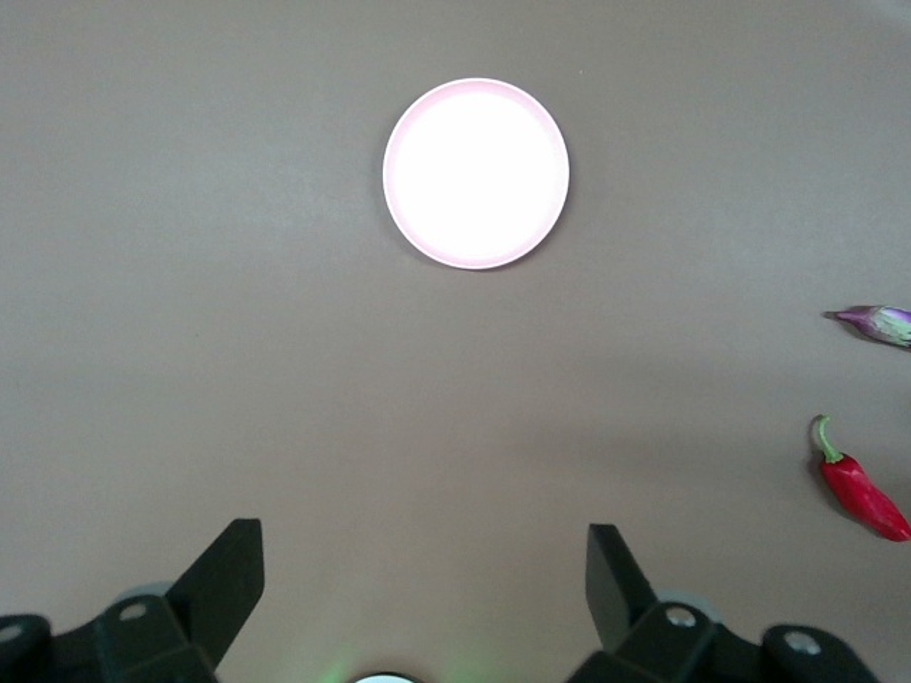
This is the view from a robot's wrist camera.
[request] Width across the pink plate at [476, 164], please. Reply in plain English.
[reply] Probably around 200mm.
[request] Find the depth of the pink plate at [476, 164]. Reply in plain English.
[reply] Roughly 602mm.
